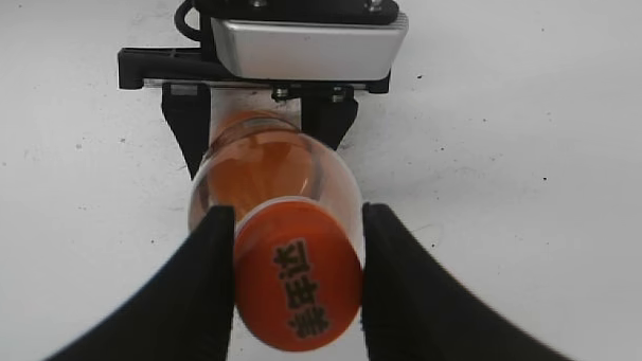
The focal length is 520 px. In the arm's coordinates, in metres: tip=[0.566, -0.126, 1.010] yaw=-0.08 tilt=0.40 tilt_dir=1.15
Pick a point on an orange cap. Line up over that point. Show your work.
Orange cap: pixel (298, 272)
Going straight down, the gripper lands at: (300, 250)
Gap right in the picture ~ -0.003 m
Gap up in the picture ~ 0.001 m
Picture right, in the arm's axes = (cos(yaw), sin(yaw)) = (cos(-0.08), sin(-0.08)) = (0.997, -0.080)
Picture up, in the arm's axes = (-sin(yaw), cos(yaw)) = (0.080, 0.997)
Move = gap right * picture right + gap up * picture up = -0.003 * (0.997, -0.080) + 0.001 * (0.080, 0.997) = (-0.003, 0.001) m
New position = tip + move = (0.566, -0.126) + (-0.003, 0.001) = (0.563, -0.125) m
Length of the move = sqrt((-0.003)**2 + 0.001**2) = 0.003 m
Lined up before the move (within 0.02 m)? 0.003 < 0.02, so yes
